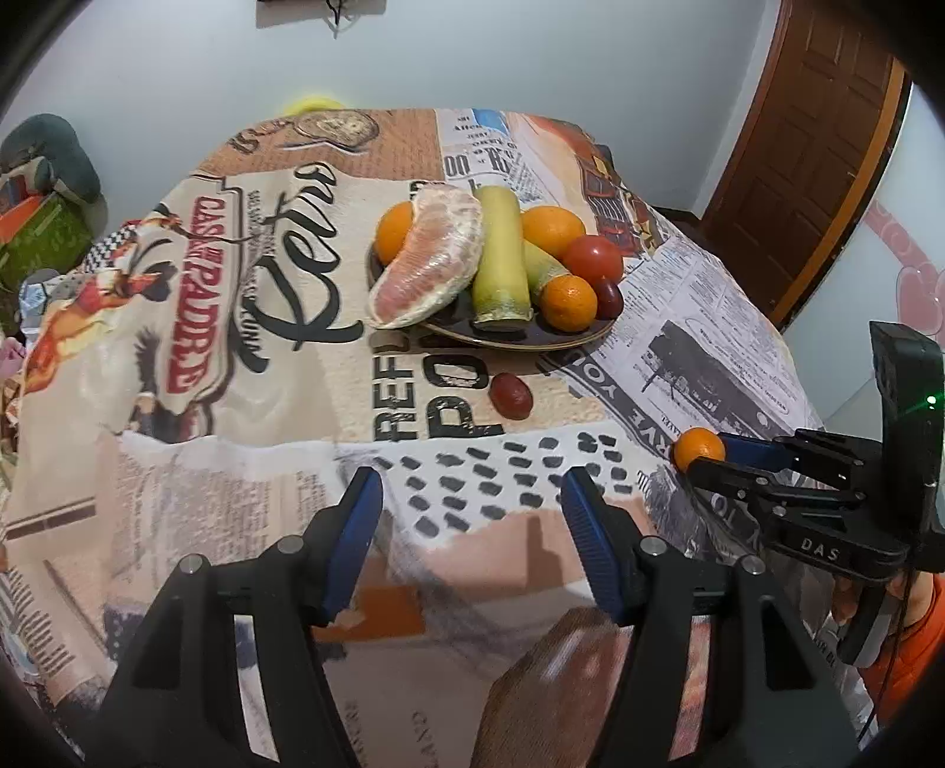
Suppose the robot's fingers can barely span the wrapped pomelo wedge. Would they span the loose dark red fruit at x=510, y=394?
yes

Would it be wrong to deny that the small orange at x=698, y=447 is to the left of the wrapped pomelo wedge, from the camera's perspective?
no

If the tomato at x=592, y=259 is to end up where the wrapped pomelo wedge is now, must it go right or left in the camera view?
left

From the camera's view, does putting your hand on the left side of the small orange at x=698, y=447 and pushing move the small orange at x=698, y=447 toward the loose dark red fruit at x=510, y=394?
no

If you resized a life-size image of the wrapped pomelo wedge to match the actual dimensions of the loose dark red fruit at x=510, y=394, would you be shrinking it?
yes

